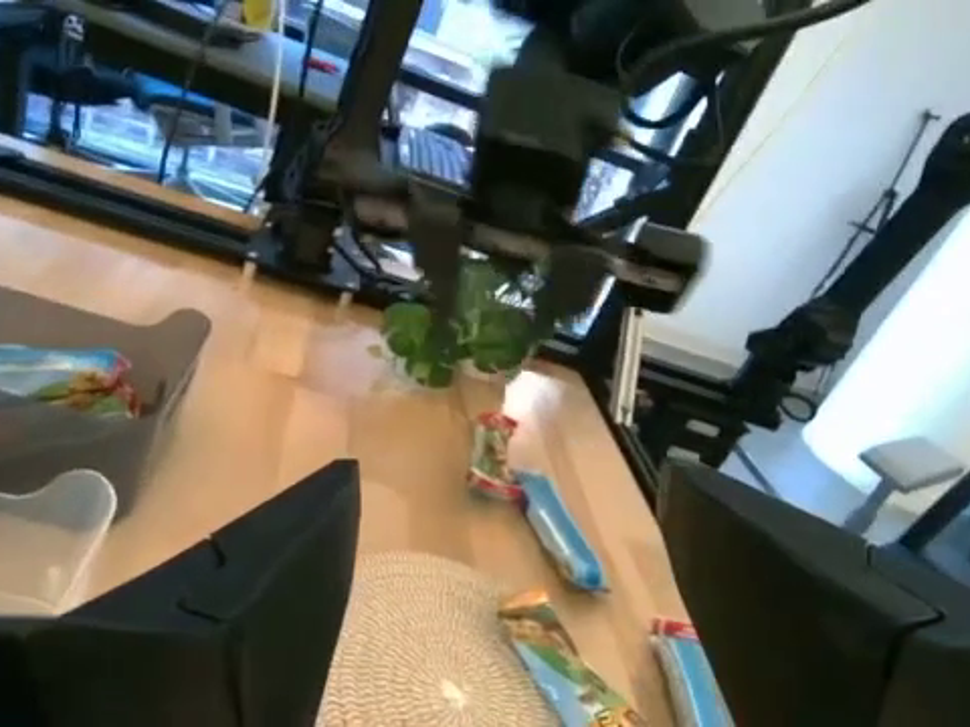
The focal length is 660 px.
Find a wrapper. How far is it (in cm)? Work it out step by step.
Pixel: (526, 614)
Opposite edges: (540, 691), (580, 660)
Apparent span = √((580 − 540)² + (691 − 660)²) = 51 px
True span ≈ 2.7 cm
Distance from the camera = focal length × true span / apparent span = 660 × 2.7 / 51 = 34.9 cm
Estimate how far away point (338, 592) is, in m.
0.09
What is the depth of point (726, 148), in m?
0.67
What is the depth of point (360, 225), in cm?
33.9
